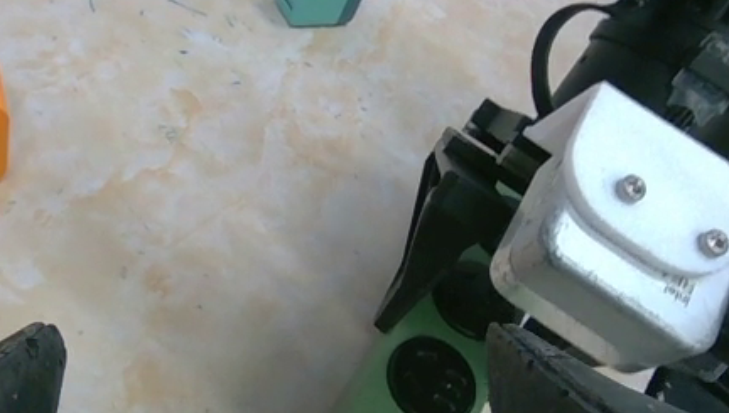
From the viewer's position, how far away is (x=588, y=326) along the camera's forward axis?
16.0 cm

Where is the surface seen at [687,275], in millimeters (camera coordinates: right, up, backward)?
(62, -14, -150)

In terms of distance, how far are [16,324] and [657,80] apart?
24.1 centimetres

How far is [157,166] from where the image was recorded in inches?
13.74

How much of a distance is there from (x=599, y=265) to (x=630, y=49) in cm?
10.5

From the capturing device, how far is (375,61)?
0.470 metres

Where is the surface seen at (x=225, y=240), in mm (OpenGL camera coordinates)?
(-66, -16, -340)

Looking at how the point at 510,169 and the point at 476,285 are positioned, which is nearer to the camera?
the point at 510,169

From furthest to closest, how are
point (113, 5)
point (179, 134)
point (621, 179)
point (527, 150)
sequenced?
point (113, 5)
point (179, 134)
point (527, 150)
point (621, 179)

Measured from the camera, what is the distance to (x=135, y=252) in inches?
12.43

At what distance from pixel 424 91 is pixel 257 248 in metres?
0.179

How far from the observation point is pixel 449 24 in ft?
1.733

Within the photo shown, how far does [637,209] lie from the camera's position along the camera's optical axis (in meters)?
0.152

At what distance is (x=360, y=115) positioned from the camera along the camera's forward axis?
432 mm

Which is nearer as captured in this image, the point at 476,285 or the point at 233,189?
the point at 476,285

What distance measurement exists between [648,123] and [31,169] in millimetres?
261

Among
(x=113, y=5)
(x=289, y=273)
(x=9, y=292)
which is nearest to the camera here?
(x=9, y=292)

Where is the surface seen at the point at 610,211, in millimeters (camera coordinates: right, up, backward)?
(47, -1, -150)

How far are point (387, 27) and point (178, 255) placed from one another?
0.799 feet

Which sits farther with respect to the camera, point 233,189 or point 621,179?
point 233,189

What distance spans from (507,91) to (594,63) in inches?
10.68

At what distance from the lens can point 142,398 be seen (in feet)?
0.911

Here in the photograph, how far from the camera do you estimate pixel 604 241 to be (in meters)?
0.151
